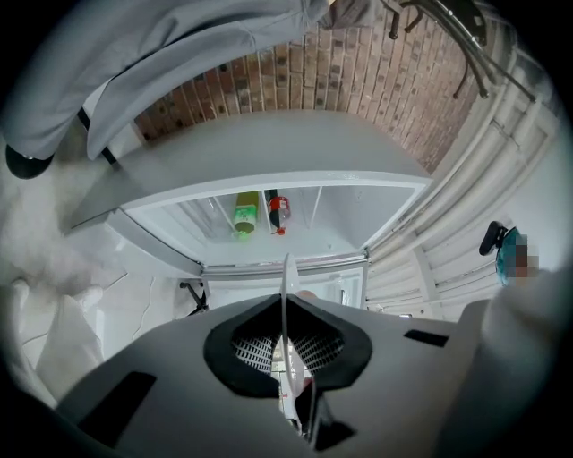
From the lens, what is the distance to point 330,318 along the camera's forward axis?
67mm

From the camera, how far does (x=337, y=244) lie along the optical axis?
2.047ft

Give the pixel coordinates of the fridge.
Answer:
(268, 201)

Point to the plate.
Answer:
(287, 274)

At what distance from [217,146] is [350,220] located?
0.627 m

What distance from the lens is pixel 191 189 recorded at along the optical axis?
8.59 inches

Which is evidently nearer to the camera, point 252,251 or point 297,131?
point 297,131

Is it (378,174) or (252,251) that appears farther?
(252,251)

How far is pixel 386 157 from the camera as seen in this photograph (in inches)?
10.04

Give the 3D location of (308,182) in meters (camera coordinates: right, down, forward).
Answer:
(0.045, -0.086, 0.241)

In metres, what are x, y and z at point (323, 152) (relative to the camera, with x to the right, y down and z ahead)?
(0.082, -0.159, 0.253)

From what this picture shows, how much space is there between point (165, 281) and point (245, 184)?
1281 mm

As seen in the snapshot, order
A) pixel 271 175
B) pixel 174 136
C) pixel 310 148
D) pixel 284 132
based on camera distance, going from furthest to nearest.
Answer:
pixel 174 136 > pixel 284 132 > pixel 310 148 > pixel 271 175

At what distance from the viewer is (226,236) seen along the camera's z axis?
2.131 ft

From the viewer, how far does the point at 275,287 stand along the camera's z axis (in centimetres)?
56.3

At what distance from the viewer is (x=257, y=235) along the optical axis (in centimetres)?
65.4

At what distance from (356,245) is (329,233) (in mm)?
147

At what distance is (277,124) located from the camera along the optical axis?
0.359 m

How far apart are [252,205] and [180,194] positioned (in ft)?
1.355
